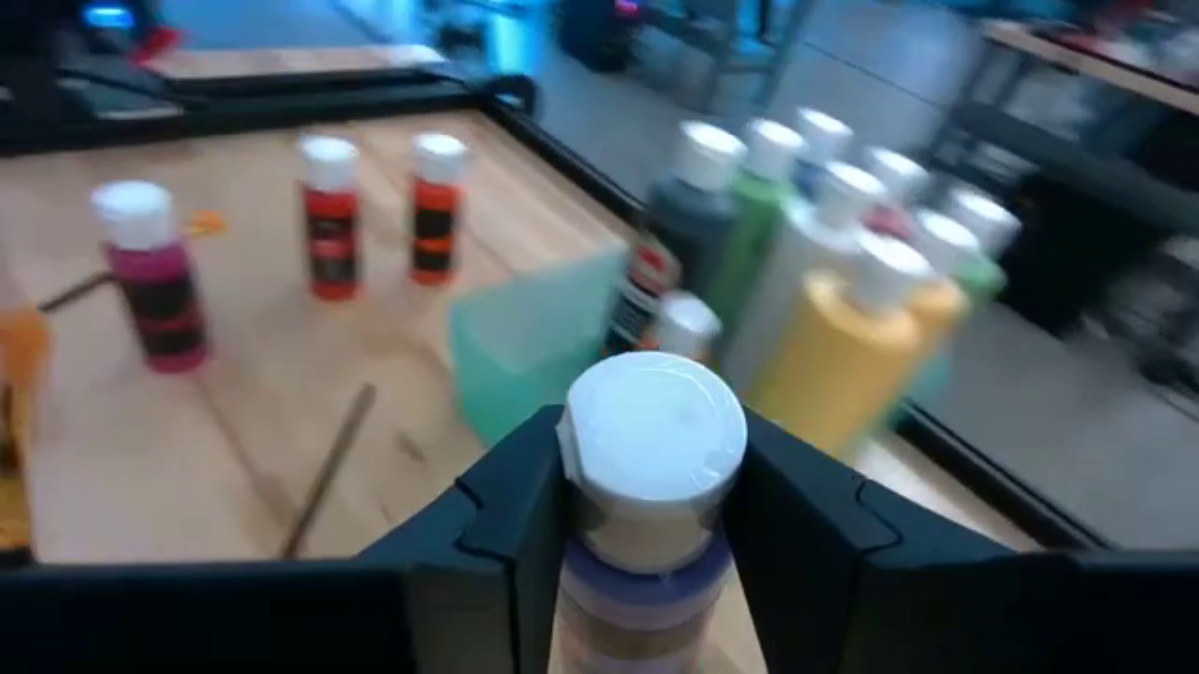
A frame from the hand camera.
The length of the purple bottle seen at (132, 203) is what (mm)?
101 millimeters.
